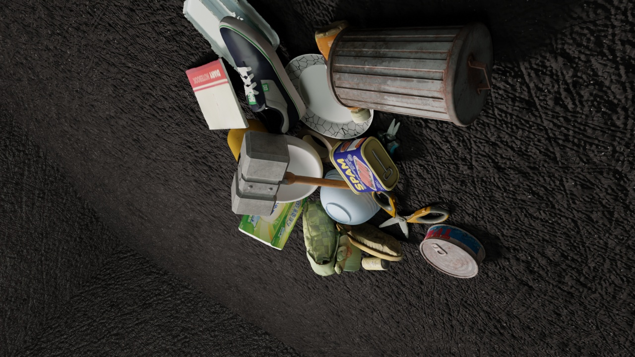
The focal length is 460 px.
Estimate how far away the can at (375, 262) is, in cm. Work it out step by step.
Edges: (361, 263), (390, 263)
Physical size ≈ 7.9 cm
Size in pixels = 390 − 361 = 29 px
Depth = focal length × physical size ÷ size in pixels = 460 × 7.9 ÷ 29 = 125.3 cm
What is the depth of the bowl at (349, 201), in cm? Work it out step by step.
Edges: (325, 174), (378, 210)
Physical size ≈ 14.9 cm
Size in pixels = √((378 − 325)² + (210 − 174)²) = 64 px
Depth = focal length × physical size ÷ size in pixels = 460 × 14.9 ÷ 64 = 107.1 cm
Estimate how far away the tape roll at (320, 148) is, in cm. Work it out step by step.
Edges: (298, 132), (334, 146)
Physical size ≈ 8.3 cm
Size in pixels = √((334 − 298)² + (146 − 132)²) = 39 px
Depth = focal length × physical size ÷ size in pixels = 460 × 8.3 ÷ 39 = 97.9 cm
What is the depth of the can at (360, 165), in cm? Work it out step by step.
Edges: (347, 140), (382, 191)
Physical size ≈ 12.1 cm
Size in pixels = √((382 − 347)² + (191 − 140)²) = 62 px
Depth = focal length × physical size ÷ size in pixels = 460 × 12.1 ÷ 62 = 89.8 cm
